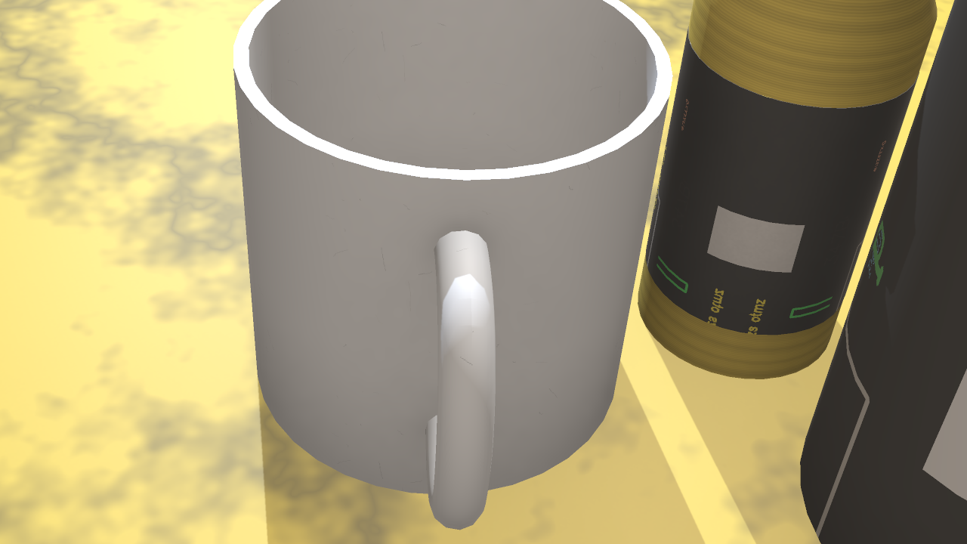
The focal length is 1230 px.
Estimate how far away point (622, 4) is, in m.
0.269
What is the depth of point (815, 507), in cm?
26.0
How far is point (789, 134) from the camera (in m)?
0.258
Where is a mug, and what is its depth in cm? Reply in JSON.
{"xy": [403, 224], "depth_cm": 22.3}
